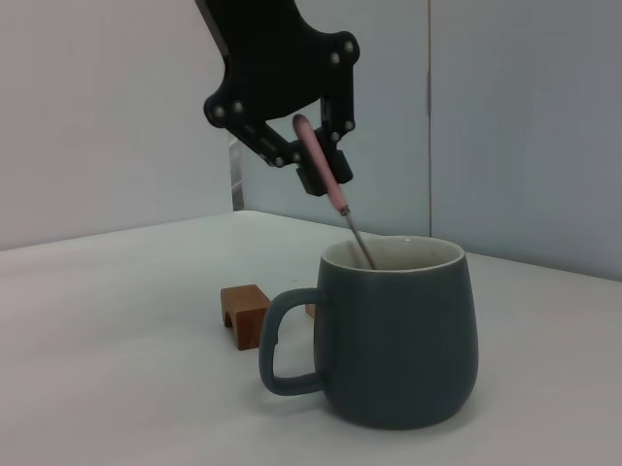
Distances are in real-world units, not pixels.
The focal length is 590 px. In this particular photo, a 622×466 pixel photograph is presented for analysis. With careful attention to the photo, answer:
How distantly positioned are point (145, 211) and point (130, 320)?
423mm

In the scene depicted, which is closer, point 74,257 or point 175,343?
point 175,343

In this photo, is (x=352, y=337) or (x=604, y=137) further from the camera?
(x=604, y=137)

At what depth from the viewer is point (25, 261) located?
702mm

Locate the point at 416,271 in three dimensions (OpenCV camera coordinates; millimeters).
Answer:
(49, 18, 292)

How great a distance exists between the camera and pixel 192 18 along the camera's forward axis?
882mm

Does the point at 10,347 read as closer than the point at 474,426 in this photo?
No

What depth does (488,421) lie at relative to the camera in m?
0.314

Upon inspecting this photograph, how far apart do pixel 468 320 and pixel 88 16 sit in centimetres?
70.1

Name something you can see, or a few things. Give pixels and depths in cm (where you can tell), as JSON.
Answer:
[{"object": "pink spoon", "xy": [326, 180]}, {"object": "cup", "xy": [398, 335], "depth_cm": 29.6}]

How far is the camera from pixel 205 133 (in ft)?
3.037

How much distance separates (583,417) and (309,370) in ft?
0.529

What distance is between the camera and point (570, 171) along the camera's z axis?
0.563 metres

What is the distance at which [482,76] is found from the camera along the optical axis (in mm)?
615

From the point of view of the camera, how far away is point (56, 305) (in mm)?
538

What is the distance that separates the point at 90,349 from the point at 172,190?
500 mm

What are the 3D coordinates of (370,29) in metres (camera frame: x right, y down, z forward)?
(0.064, -0.248, 0.717)

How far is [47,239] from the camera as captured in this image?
0.806 m
